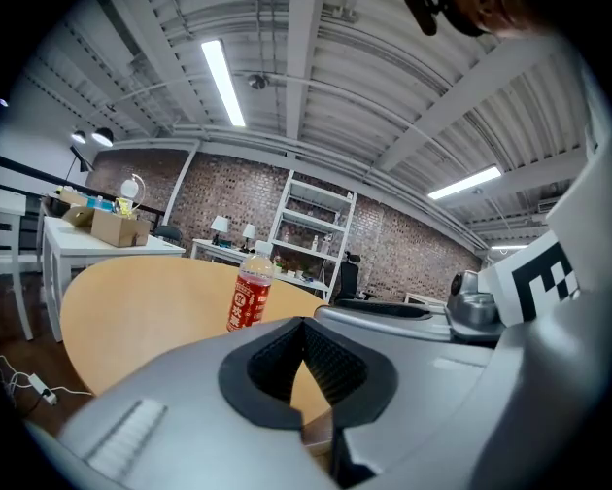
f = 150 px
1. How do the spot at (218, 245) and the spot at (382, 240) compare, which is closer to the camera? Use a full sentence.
Measured from the camera, the closer of the spot at (218, 245) and the spot at (382, 240) is the spot at (218, 245).
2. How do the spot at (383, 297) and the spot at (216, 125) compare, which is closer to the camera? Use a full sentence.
Measured from the camera, the closer of the spot at (383, 297) and the spot at (216, 125) is the spot at (216, 125).
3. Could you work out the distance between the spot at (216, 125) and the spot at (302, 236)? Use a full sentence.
The Euclidean distance from the spot at (216, 125) to the spot at (302, 236) measures 8.1 feet.
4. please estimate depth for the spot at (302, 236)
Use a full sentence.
Relative to the camera, the spot at (302, 236) sits at a depth of 8.3 feet.
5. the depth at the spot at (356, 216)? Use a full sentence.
Looking through the camera, the spot at (356, 216) is about 8.7 feet away.
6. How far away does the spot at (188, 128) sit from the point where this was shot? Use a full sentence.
The distance from the camera to the spot at (188, 128) is 6.3 feet.
